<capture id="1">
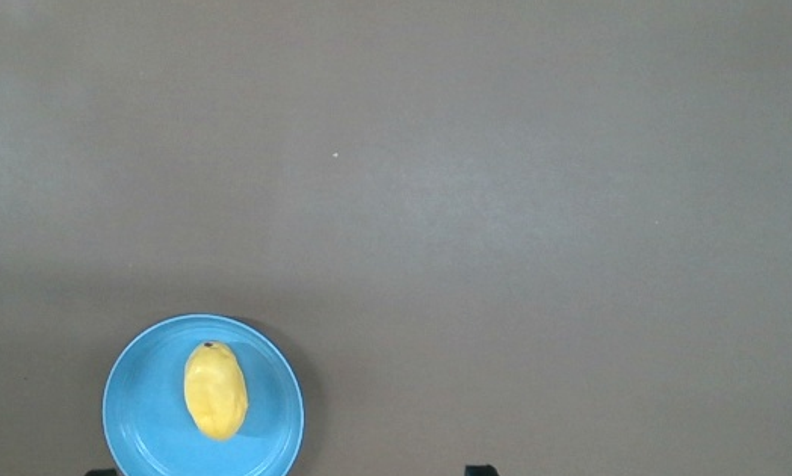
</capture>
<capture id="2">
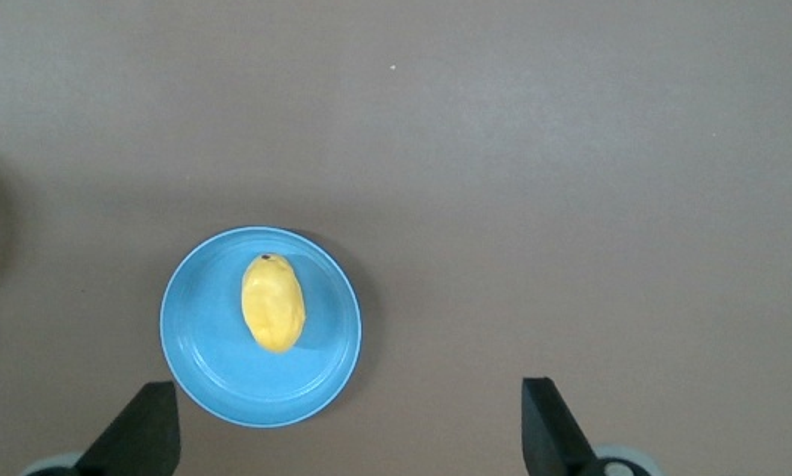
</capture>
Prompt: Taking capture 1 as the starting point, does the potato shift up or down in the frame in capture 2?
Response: up

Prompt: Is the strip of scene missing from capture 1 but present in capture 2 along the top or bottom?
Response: bottom

